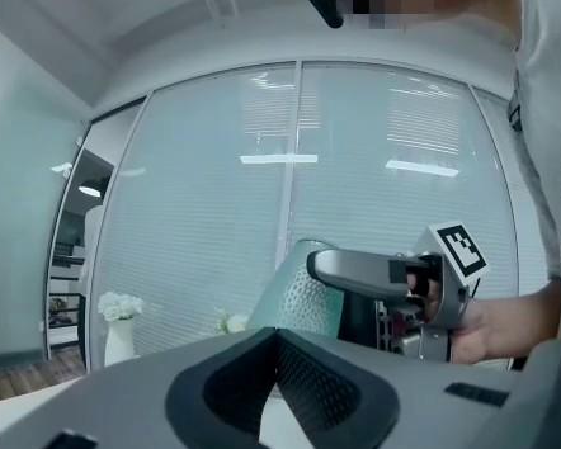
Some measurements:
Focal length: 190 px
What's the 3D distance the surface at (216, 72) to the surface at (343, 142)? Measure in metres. 1.015 m
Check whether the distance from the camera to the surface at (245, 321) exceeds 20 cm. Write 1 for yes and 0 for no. 1
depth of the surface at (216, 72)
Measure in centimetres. 108.7 cm
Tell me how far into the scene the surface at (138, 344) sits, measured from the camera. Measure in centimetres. 69.6 cm
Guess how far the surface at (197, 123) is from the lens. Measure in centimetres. 98.1 cm
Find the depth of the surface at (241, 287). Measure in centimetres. 70.2 cm
